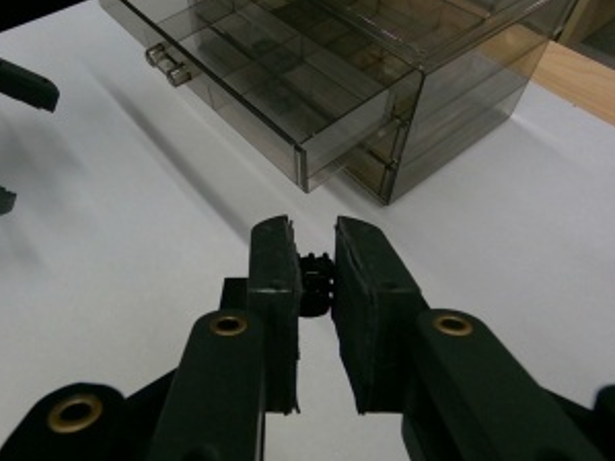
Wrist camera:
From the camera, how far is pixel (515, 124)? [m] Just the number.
0.35
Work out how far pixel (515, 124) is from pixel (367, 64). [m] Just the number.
0.17
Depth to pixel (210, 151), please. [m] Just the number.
0.33
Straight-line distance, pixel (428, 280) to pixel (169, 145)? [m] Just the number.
0.21
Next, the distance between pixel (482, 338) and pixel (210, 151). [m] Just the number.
0.28
